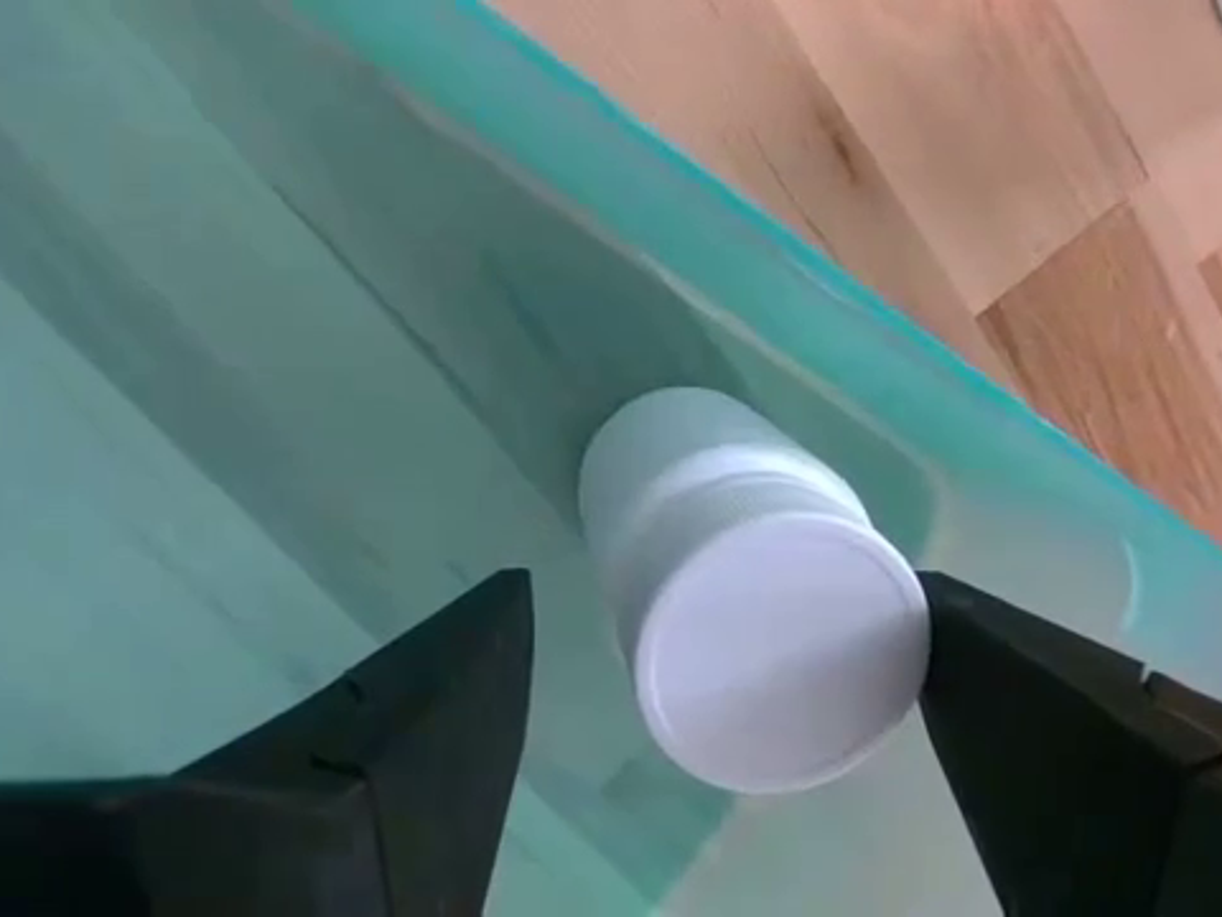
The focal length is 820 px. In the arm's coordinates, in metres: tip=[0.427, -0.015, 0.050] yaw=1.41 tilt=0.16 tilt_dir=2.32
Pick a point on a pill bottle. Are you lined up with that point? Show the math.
Pill bottle: pixel (747, 592)
Where the gripper would land: (734, 600)
Error right in the picture ≈ -0.002 m
Error up in the picture ≈ 0.009 m
Picture right, in the arm's axes = (cos(yaw), sin(yaw)) = (cos(1.41), sin(1.41)) = (0.160, 0.987)
Picture up, in the arm's axes = (-sin(yaw), cos(yaw)) = (-0.987, 0.160)
Move = error right · picture right + error up · picture up = -0.002 · (0.160, 0.987) + 0.009 · (-0.987, 0.160) = (-0.009, -0.001) m
Goal = tip + move = (0.427, -0.015) + (-0.009, -0.001) = (0.418, -0.016) m
Length of the move = √((-0.009)² + (-0.001)²) = 0.009 m
Lined up (within 0.02 m)? 0.009 < 0.02, so yes
